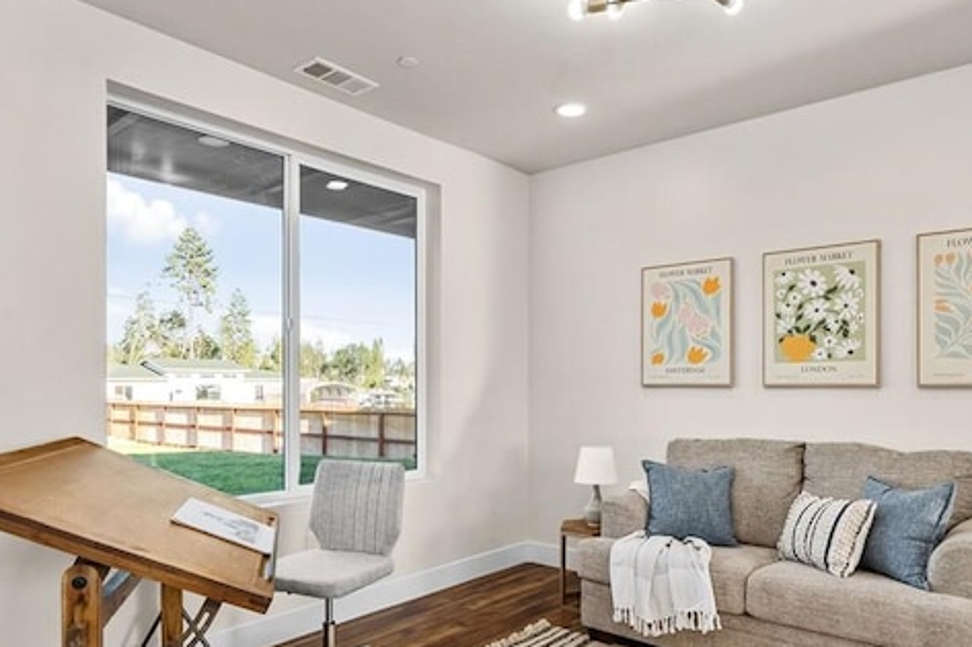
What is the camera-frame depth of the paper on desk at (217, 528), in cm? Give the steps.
Opposite edges: (176, 509), (274, 543)
Real span across the line of sight ~ 35.2 cm
Span in the image = sqrt((274 - 176)**2 + (543 - 509)**2) = 104 px
Focal length ~ 700 px
Distance from the camera = focal length * real span / span in the image = 700 * 35.2 / 104 = 236.9 cm
